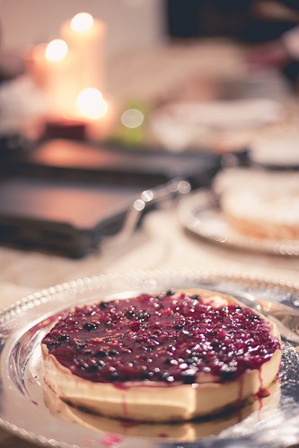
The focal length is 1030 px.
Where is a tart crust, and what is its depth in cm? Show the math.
Position in the image: (162, 392)
Endpoints: (61, 398), (278, 369)
Size in the image = sqrt((278 - 61)^2 + (398 - 369)^2) = 219 px
Real size ≈ 21.8 cm
Depth = focal length * real size / size in the image = 1030 * 21.8 / 219 = 102.5 cm
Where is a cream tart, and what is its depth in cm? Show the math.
Position in the image: (162, 355)
Endpoints: (43, 360), (280, 349)
Size in the image = sqrt((280 - 43)^2 + (360 - 349)^2) = 237 px
Real size ≈ 24.2 cm
Depth = focal length * real size / size in the image = 1030 * 24.2 / 237 = 105.2 cm
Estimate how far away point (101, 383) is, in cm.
102.6
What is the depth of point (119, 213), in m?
1.421
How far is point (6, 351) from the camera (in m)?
1.103
